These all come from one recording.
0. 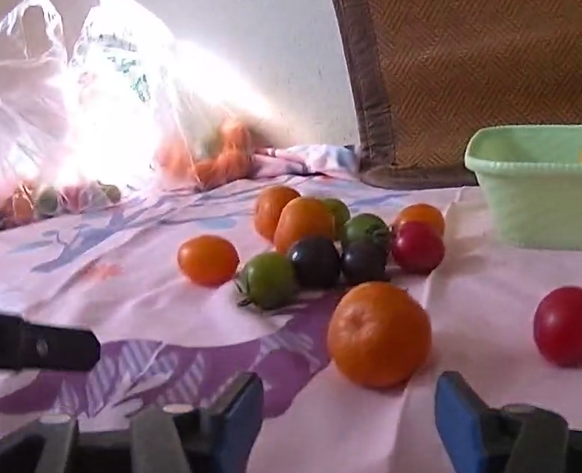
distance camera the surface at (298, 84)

Estimated at 0.611 m.

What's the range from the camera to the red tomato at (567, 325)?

Close to 0.187 m.

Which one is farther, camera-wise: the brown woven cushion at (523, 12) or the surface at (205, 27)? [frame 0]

My answer is the surface at (205, 27).

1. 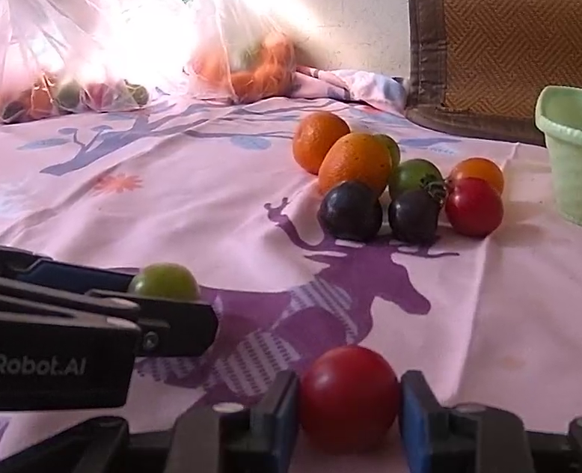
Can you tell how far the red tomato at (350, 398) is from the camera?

The depth is 0.127 m.

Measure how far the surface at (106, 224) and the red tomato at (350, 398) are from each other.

0.193 m or so.

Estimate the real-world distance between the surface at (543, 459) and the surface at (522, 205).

They're about 0.234 m apart.

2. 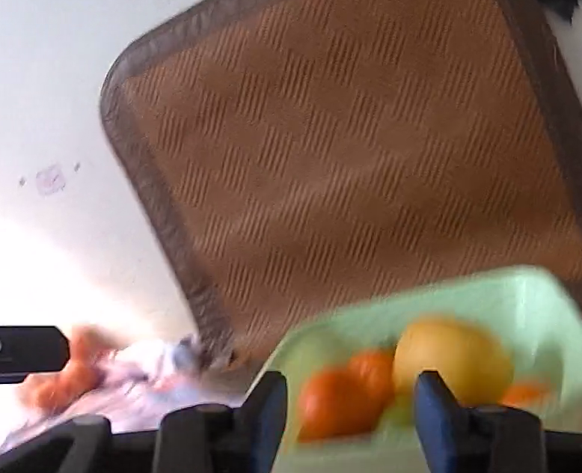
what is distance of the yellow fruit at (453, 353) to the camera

Roughly 0.251 m from the viewpoint.

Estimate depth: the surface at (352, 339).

It's roughly 0.372 m from the lens.

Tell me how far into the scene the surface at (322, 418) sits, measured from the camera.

Roughly 0.248 m.

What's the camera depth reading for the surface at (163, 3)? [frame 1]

It's about 0.561 m away.

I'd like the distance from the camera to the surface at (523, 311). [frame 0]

It's roughly 0.236 m from the lens.

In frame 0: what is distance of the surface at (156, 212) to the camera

That's 0.505 m.

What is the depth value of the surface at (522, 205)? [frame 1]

Looks like 0.291 m.

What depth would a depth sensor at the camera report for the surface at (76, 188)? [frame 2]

About 0.536 m from the camera.

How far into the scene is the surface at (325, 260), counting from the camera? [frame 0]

Close to 0.290 m.

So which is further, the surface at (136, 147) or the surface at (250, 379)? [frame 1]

Looks like the surface at (136, 147).

